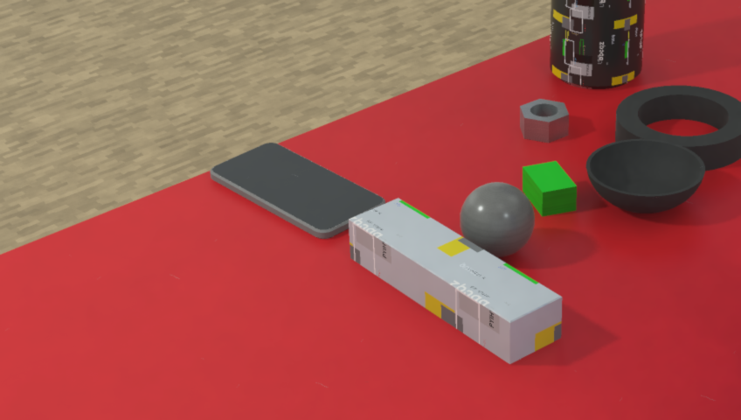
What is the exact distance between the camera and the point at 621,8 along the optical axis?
1.472 meters

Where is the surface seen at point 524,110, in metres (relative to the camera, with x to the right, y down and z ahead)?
(0.132, -0.085, 1.441)

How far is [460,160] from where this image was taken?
1411 mm

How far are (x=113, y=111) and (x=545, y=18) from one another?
876 mm

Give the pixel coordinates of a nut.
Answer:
(543,121)

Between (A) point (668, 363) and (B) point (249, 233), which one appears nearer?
(A) point (668, 363)

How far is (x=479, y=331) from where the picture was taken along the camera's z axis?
46.20 inches

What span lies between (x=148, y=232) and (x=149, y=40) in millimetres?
1995

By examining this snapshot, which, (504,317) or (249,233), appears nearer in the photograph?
(504,317)

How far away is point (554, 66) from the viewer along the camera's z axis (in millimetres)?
1528

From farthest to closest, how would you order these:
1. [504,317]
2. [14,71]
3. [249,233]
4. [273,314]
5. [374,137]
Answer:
[14,71] → [374,137] → [249,233] → [273,314] → [504,317]

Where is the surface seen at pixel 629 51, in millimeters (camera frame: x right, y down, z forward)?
(231, -142, 1499)

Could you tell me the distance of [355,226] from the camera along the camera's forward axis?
4.137 feet

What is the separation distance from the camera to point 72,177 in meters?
2.814

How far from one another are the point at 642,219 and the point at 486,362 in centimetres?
22.9

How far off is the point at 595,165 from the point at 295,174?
0.804ft

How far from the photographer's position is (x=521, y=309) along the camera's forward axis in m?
1.152

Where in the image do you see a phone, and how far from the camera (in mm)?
(295,189), 1363 mm

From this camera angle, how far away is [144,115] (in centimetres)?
300.2
